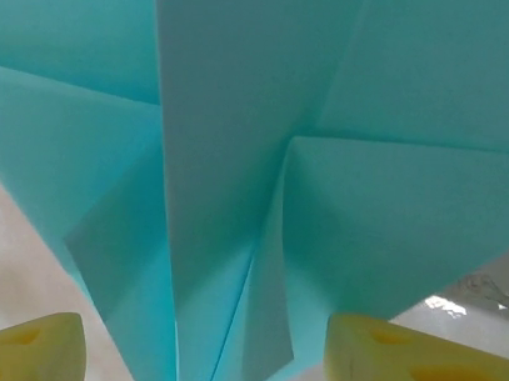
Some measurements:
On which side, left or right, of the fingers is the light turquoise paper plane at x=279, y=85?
Going by the photo, right.
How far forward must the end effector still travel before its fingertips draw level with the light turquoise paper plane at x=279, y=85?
18 mm in the pointing direction.
